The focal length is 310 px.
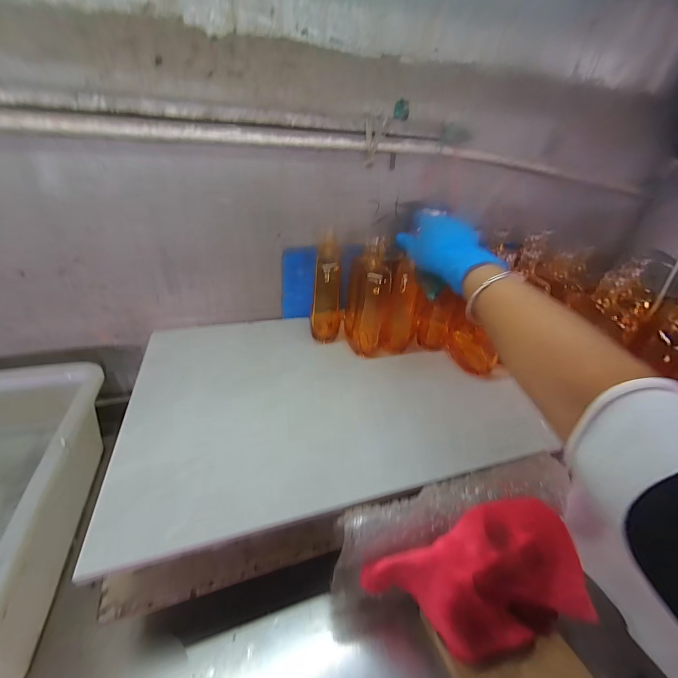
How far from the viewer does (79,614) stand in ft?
1.151

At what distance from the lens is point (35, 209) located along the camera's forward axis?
42.8 cm

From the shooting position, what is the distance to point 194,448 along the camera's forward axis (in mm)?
367

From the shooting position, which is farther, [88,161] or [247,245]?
[247,245]

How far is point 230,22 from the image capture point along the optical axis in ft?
1.421

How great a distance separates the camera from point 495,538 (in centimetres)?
30.1

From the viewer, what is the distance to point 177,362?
478mm

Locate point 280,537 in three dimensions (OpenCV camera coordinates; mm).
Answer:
(-68, 229, 361)

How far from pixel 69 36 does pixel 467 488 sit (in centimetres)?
71.2

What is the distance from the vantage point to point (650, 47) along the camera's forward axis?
2.194 ft

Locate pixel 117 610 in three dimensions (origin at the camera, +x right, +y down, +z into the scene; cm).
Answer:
(-21.4, 26.2, 30.2)

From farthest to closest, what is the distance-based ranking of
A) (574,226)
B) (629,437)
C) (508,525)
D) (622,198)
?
(574,226) → (622,198) → (508,525) → (629,437)

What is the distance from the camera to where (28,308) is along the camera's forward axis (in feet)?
1.613

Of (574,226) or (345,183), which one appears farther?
(574,226)

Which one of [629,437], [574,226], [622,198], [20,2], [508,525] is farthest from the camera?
[574,226]

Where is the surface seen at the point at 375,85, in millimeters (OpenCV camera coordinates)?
(58, -399, 492)

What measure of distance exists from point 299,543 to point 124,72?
0.612 metres

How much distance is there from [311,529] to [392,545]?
4.26 inches

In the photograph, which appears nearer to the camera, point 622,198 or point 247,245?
point 247,245

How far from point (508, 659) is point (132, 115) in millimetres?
739

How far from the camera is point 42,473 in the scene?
336 millimetres

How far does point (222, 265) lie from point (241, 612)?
514mm

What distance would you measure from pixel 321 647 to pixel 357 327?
402mm
